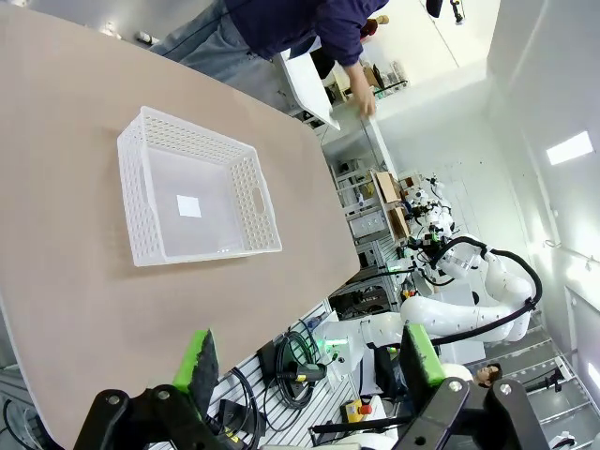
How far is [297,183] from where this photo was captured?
97.4cm

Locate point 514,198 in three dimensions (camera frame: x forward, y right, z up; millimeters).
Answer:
(4087, 2996, 440)

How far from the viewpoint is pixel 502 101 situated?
3.564 metres

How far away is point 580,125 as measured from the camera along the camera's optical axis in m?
2.006

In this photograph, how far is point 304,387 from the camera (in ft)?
2.956

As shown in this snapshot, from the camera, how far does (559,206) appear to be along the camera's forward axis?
2874 millimetres

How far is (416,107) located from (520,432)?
472.4 cm

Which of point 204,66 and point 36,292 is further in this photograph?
point 204,66

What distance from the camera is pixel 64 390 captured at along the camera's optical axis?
0.263m

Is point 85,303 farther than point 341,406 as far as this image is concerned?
No

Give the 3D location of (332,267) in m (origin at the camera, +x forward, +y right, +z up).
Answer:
(0.998, 0.097, -0.112)

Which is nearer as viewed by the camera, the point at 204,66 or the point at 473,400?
the point at 473,400

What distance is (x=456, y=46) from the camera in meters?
3.705

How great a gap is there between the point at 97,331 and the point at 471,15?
4.933 meters

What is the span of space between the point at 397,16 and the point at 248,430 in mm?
4778

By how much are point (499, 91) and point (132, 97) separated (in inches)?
174.61

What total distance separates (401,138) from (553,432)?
4.277m

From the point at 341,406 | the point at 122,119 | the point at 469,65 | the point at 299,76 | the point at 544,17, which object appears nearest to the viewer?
the point at 122,119

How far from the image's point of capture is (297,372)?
843mm

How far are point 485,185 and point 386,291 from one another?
2.758 m

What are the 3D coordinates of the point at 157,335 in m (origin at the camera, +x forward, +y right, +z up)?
(0.403, -0.185, -0.137)

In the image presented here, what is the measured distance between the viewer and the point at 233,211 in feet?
2.114

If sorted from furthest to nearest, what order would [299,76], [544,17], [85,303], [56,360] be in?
[544,17] → [299,76] → [85,303] → [56,360]
